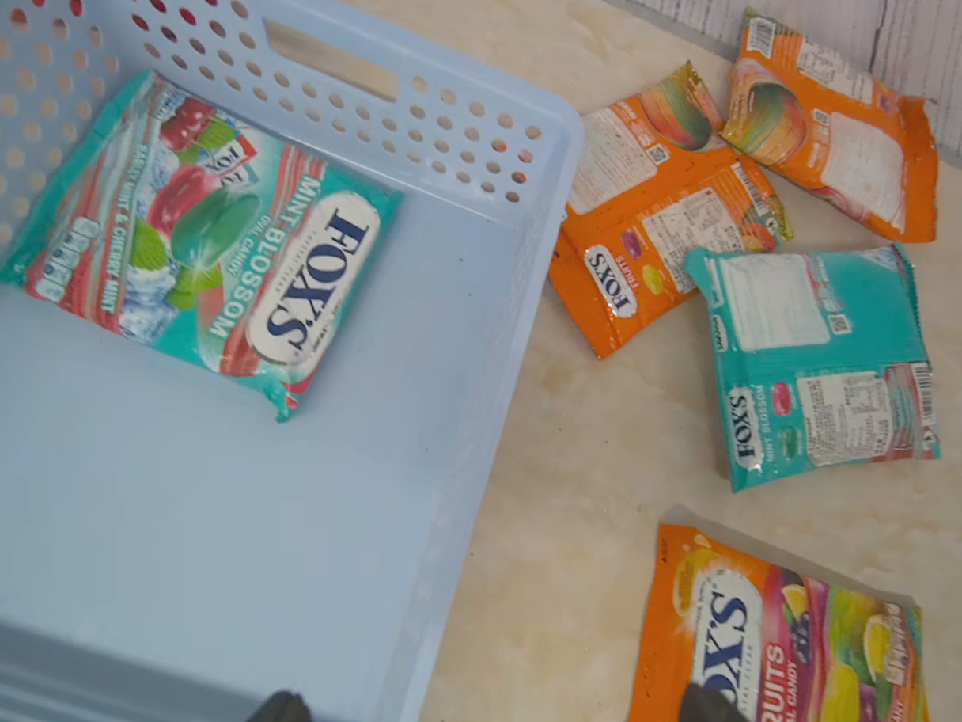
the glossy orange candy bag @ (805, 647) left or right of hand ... right
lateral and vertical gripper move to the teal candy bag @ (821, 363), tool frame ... right by 18.6 centimetres and down by 3.4 centimetres
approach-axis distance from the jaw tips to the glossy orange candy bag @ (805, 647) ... 13.0 centimetres
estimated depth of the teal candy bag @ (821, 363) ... 30.9 centimetres
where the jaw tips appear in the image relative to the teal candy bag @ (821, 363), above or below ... below
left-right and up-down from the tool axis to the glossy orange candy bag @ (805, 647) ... right by 15.7 centimetres and down by 14.2 centimetres
